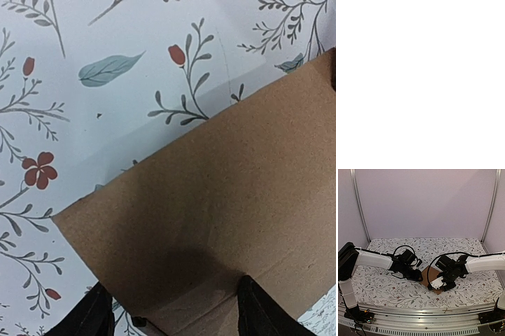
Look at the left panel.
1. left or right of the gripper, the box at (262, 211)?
Right, judging by the image.
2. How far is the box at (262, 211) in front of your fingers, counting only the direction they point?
That'd be 1 centimeter.
